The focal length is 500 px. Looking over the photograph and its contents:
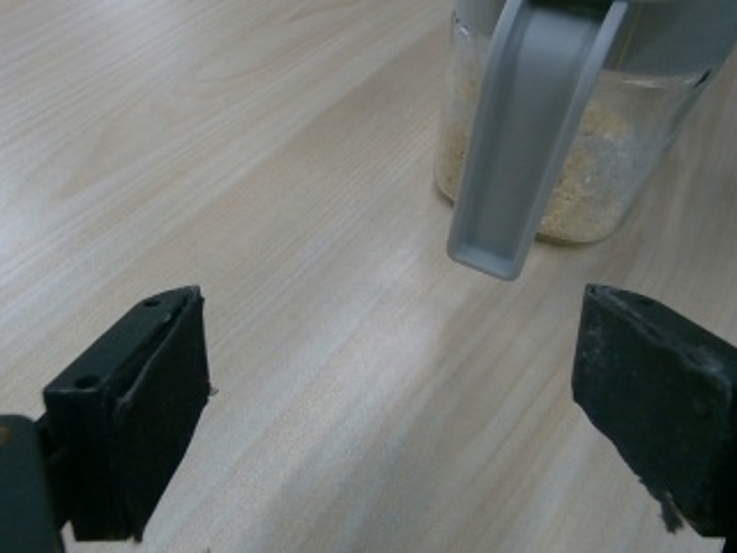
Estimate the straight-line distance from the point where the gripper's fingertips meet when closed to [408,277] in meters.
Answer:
0.061

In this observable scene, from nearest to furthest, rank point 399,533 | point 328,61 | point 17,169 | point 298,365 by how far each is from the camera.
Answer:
point 399,533, point 298,365, point 17,169, point 328,61

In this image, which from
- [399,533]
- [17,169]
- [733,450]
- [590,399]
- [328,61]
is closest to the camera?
[733,450]

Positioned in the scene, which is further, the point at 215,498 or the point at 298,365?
the point at 298,365

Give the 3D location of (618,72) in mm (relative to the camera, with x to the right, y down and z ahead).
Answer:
(62, -51, 126)

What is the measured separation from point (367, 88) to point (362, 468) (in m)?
0.174

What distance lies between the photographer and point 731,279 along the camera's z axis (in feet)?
0.566

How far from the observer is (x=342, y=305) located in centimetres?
16.7

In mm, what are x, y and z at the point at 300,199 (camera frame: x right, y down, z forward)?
(-27, -30, 196)

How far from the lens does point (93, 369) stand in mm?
66

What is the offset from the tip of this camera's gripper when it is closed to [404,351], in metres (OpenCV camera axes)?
(0.005, 0.016, 0.043)

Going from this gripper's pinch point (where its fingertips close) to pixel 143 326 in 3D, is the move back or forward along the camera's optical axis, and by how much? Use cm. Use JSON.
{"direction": "back", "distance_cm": 3.6}

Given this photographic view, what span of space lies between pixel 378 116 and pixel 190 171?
3.38 inches

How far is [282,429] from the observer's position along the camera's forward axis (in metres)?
0.143

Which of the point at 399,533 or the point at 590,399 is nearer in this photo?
the point at 590,399

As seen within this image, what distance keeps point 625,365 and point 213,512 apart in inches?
4.20

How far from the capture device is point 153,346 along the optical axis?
75mm

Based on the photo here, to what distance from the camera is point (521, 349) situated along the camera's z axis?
0.516 ft

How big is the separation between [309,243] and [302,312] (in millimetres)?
30

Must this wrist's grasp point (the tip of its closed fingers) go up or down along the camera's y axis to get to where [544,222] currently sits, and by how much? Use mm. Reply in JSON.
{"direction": "up", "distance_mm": 26}

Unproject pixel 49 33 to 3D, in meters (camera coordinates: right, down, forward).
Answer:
(-0.179, -0.136, 0.273)

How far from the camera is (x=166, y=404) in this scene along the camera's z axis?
3.04 inches

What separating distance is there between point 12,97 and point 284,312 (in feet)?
0.627

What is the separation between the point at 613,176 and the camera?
15.4 centimetres

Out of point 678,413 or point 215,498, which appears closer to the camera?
point 678,413

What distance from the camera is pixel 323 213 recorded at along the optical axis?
19.1 centimetres

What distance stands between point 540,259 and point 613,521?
0.085 m
